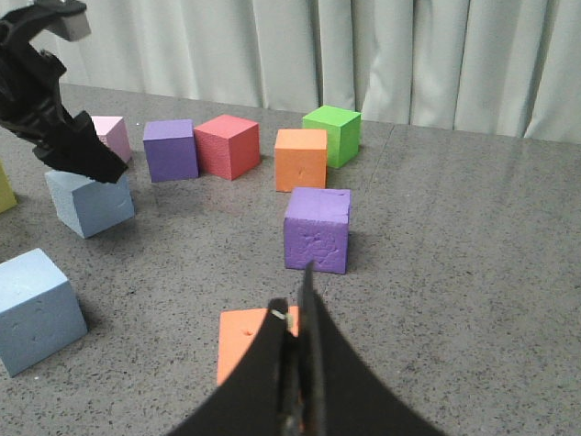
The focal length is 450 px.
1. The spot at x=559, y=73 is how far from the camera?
around 63.4 cm
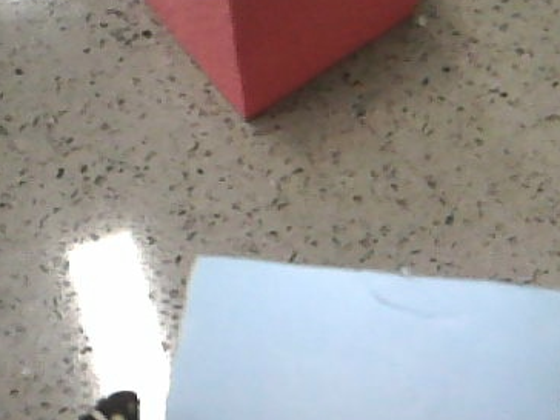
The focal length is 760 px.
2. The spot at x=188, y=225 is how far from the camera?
around 19.6 cm
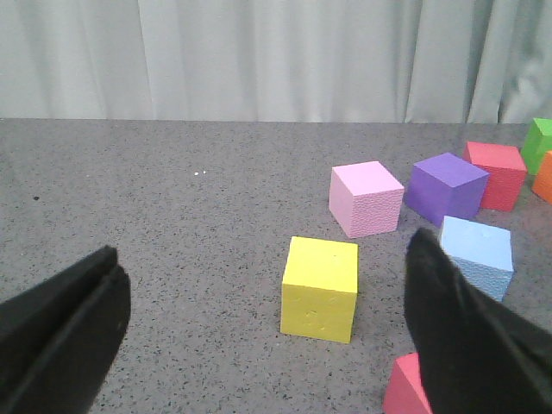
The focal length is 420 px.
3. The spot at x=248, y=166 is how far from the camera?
around 61.8 cm
